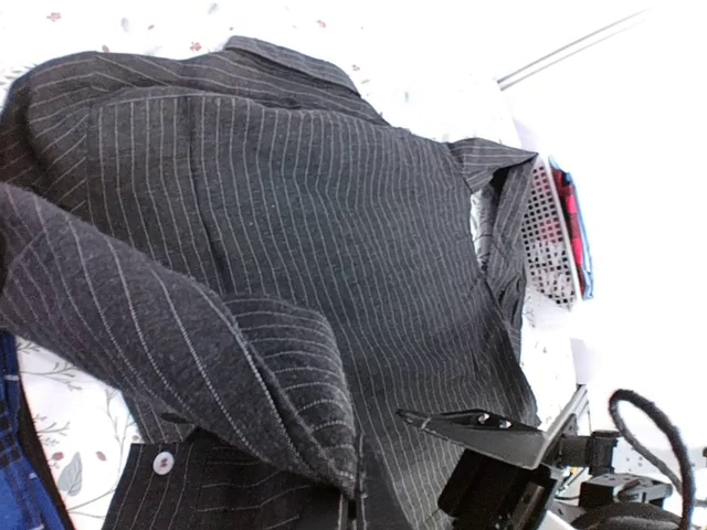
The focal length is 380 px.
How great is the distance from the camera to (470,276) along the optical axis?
479mm

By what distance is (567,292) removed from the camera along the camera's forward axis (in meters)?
0.509

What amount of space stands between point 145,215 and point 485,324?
0.424 m

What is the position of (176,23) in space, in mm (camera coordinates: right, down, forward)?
(-167, -228, 287)

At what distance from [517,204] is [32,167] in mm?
542

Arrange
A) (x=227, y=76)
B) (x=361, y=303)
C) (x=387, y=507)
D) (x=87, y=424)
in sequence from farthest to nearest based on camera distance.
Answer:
(x=361, y=303) → (x=227, y=76) → (x=87, y=424) → (x=387, y=507)

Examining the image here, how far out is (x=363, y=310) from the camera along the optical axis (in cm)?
35.0

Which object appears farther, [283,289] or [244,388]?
[283,289]

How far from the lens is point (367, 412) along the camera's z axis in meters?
0.328

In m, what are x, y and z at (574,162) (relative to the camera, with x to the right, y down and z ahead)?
(0.483, -0.209, 0.693)

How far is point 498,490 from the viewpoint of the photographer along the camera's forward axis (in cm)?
18.2

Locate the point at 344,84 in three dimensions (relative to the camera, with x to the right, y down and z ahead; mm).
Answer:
(-6, -192, 382)

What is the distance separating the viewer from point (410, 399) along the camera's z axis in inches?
14.42

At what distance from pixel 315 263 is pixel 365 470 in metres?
0.258

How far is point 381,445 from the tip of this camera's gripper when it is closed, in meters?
0.271

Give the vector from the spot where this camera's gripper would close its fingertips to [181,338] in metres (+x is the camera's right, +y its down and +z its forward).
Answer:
(-0.048, -0.030, 0.004)

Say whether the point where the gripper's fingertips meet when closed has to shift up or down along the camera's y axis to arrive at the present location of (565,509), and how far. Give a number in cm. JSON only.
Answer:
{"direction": "down", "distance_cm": 11.3}

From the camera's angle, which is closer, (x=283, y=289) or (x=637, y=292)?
(x=283, y=289)

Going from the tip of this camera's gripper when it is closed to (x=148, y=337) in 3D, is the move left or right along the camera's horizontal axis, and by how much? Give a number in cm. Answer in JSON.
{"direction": "left", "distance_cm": 5.8}

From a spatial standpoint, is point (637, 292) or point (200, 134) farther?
point (637, 292)

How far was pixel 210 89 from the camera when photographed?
0.279 meters

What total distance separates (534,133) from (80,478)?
937mm

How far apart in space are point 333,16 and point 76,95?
358 millimetres

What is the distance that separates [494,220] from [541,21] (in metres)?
0.415

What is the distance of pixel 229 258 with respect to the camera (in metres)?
0.275

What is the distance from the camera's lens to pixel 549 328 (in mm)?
552

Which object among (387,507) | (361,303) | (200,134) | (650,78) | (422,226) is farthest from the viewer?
(650,78)
